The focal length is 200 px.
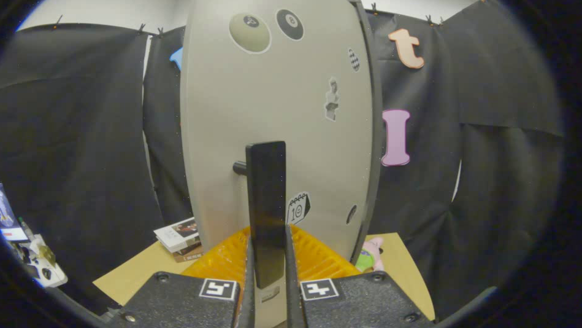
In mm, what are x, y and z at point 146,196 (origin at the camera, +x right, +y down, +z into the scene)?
(-847, 247, 930)

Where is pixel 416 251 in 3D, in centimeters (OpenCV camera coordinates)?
(89.7, 71.5, 103.4)

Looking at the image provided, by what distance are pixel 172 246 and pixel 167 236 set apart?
0.251ft

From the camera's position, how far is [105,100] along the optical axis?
649 millimetres

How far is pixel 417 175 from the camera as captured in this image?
926mm

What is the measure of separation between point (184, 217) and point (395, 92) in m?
1.44

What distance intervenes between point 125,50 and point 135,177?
92.2 cm

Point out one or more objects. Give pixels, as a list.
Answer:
- shoe cabinet door [275, 110]
- tan table [134, 279]
- orange ribbed tray [232, 257]

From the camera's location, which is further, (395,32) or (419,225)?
(419,225)

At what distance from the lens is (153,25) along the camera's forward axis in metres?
0.77

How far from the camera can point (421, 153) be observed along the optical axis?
89.2cm

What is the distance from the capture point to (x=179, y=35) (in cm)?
82.6

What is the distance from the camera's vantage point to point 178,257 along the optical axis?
1.969 ft

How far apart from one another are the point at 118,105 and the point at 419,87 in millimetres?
1650

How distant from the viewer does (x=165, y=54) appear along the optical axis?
0.85 metres

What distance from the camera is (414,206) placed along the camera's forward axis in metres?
0.97

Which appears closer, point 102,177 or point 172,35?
point 102,177
